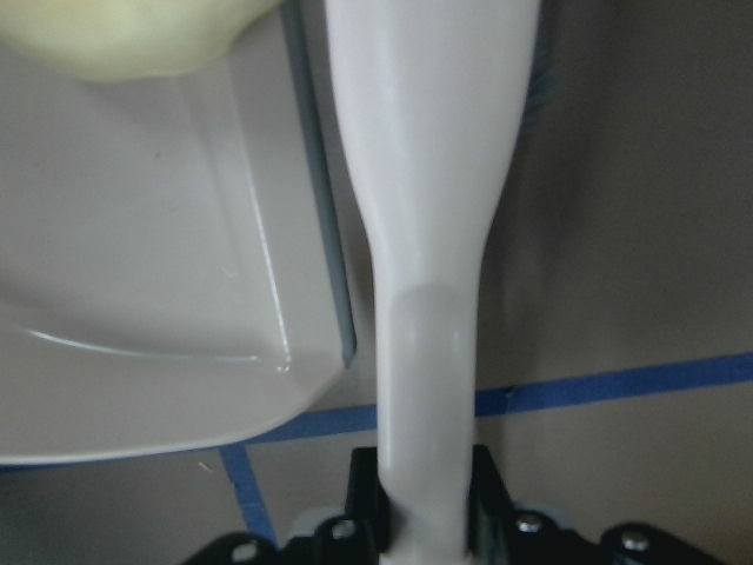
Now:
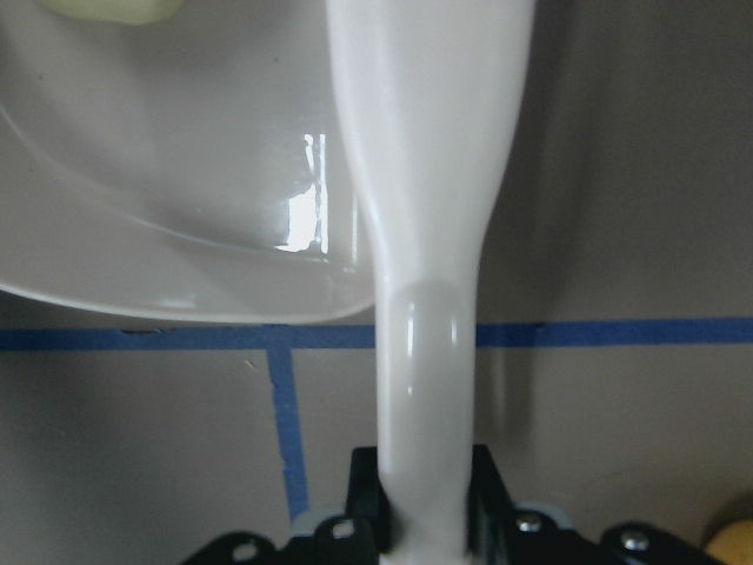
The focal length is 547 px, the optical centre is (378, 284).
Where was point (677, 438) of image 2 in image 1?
[686, 491]
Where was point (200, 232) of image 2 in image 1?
[123, 339]
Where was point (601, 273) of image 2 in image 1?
[567, 326]
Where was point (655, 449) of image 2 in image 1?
[664, 505]
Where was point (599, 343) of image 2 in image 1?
[579, 400]
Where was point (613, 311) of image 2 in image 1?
[588, 365]
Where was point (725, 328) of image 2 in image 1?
[719, 368]
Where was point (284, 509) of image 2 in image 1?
out of view
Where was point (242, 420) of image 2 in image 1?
[209, 524]
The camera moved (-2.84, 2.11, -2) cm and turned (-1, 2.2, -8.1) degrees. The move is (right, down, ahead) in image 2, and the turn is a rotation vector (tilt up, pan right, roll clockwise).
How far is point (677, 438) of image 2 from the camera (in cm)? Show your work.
In image 1: (686, 491)
Lens distortion: small
Without the rotation = (686, 491) rotated by (1, -2.2, 8.1) degrees = (627, 515)
Shift in y = 515 − 438 = 77 px
Pixels from centre = 515 − 284 = 231 px
Depth = (focal length × move down − pixels from centre × move ahead) / shift = (547 × 2.11 − 231 × (-2)) / 77 = (1154.17 − (-462)) / 77 = 1616.17 / 77 = 21.0 cm
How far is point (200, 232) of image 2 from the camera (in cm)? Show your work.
In image 1: (123, 339)
Lens distortion: small
Without the rotation = (123, 339) rotated by (1, -2.2, 8.1) degrees = (93, 292)
Shift in x = 93 − 200 = -107 px
Pixels from centre = 93 − 378 = -285 px
Depth = (focal length × move right − pixels from centre × move ahead) / shift = (547 × (-2.84) − (-285) × (-2)) / (-107) = (-1553.48 − 570) / (-107) = -2123.48 / (-107) = 19.8 cm
